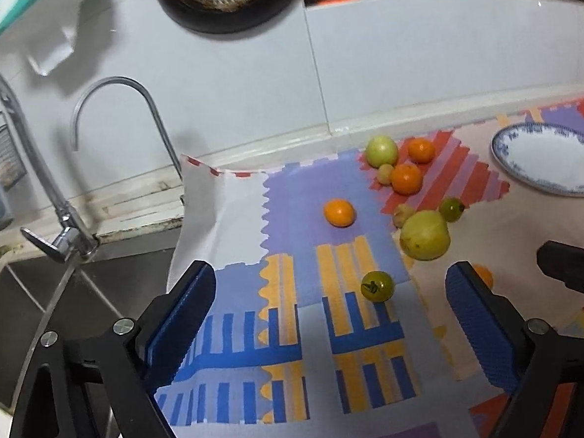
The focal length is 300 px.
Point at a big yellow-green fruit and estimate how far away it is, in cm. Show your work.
Pixel: (425, 240)
Edges: (417, 211), (430, 260)
Span in pixels = √((430 − 417)² + (260 − 211)²) = 51 px
Real span ≈ 4.8 cm
Depth = focal length × real span / span in pixels = 300 × 4.8 / 51 = 28.2 cm
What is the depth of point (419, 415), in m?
0.160
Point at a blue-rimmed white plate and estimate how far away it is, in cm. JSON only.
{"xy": [551, 157], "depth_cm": 37.9}
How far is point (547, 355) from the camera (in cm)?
5.1
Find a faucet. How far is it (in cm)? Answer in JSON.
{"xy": [74, 237], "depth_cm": 37.9}
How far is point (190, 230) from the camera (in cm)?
36.1
